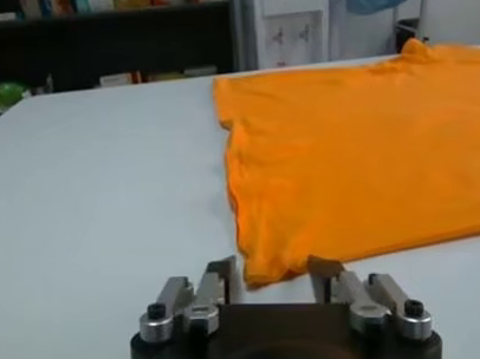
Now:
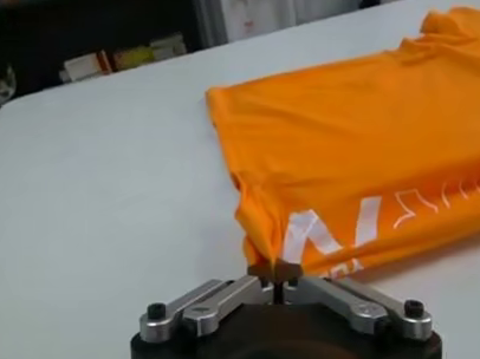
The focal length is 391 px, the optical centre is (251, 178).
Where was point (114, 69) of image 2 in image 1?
hidden
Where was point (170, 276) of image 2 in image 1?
[125, 278]
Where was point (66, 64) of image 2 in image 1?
[102, 79]
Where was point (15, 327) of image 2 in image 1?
out of view
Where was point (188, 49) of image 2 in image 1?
hidden
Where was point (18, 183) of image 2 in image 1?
[9, 169]
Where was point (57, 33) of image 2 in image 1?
[98, 50]
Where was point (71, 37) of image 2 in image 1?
[111, 55]
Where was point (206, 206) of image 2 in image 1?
[183, 213]
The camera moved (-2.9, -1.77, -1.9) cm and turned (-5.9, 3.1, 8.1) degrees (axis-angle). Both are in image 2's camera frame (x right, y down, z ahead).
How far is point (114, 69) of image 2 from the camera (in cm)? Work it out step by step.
In image 1: hidden, so can't triangulate
Depth: about 171.3 cm
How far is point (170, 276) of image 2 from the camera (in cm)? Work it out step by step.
In image 1: (125, 278)
Lens distortion: small
Corrected for the turn = (125, 278) rotated by (5.9, -3.1, -8.1) degrees = (117, 256)
Disparity in x = 117 - 170 = -53 px
Pixels from centre = 117 - 251 = -134 px
Depth = (focal length * move right - pixels from centre * move ahead) / disparity = (391 * (-2.9) - (-134) * (-1.9)) / (-53) = (-1133.9 - 254.6) / (-53) = -1388.5 / (-53) = 26.2 cm
